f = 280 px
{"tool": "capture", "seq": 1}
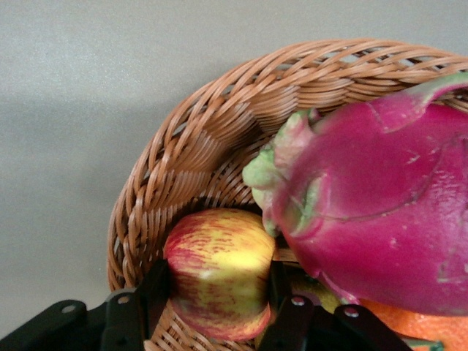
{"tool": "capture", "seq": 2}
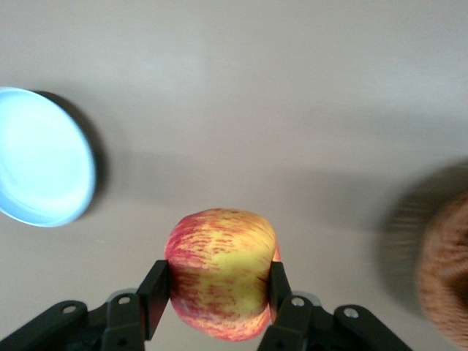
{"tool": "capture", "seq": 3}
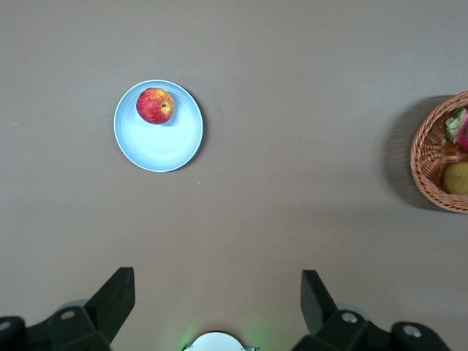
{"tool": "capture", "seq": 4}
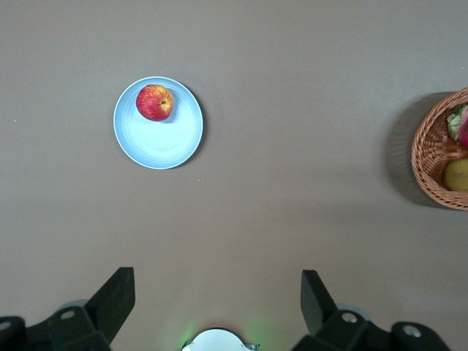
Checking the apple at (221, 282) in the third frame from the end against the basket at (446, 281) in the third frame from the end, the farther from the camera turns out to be the basket.
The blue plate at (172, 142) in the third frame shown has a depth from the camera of 638 mm.
